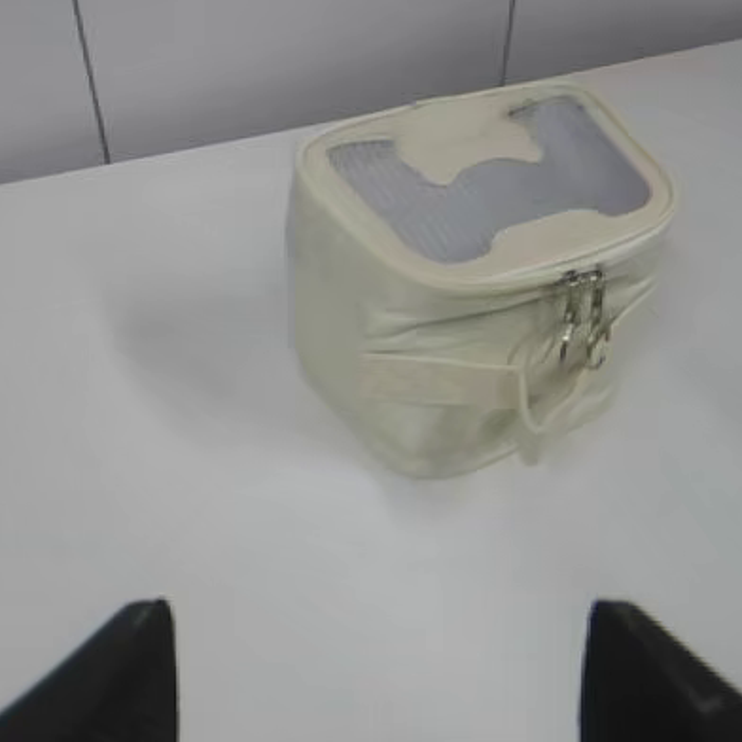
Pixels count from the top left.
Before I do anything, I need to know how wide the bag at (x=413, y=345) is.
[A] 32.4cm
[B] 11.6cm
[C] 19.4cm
C
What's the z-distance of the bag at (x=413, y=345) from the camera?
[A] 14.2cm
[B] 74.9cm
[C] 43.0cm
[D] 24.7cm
C
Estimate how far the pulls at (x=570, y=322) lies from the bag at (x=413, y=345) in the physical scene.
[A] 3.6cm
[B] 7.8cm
B
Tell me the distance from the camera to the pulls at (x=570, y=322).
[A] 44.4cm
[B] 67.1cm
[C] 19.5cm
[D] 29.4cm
A
